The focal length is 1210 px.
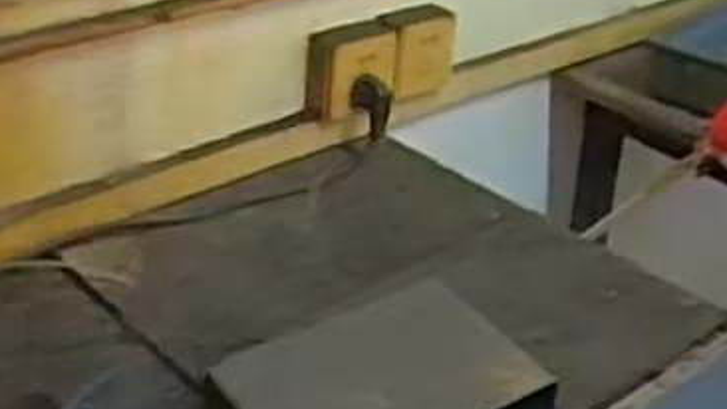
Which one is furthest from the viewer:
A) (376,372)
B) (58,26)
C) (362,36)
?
(362,36)

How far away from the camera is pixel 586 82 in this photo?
1598 millimetres

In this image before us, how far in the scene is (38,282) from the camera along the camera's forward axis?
1086 millimetres

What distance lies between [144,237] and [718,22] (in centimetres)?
95.9

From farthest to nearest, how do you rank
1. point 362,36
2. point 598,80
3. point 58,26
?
point 598,80 → point 362,36 → point 58,26

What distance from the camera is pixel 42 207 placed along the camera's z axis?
113.5cm

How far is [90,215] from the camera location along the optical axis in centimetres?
117.3

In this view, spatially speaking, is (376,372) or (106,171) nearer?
(376,372)

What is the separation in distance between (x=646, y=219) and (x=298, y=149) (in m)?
0.510

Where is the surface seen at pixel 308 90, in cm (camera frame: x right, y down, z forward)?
(-5.9, -12.4, 131.8)

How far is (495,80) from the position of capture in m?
1.585

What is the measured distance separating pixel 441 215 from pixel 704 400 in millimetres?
361

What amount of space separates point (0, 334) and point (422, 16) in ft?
1.933

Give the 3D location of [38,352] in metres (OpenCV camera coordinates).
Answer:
(-0.261, 0.119, 0.989)

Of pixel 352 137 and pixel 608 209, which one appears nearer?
pixel 352 137

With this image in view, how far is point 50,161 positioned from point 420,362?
0.443 meters

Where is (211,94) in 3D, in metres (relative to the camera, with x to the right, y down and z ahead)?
(-0.154, -0.112, 1.238)

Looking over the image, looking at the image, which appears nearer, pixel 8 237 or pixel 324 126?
pixel 8 237

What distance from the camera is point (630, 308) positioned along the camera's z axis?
111.3 centimetres

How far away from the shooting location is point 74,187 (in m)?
1.155

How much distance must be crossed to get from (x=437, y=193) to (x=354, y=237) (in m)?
0.116

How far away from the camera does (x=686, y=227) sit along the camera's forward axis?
60.08 inches

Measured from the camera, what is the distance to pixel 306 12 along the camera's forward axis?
50.48 inches
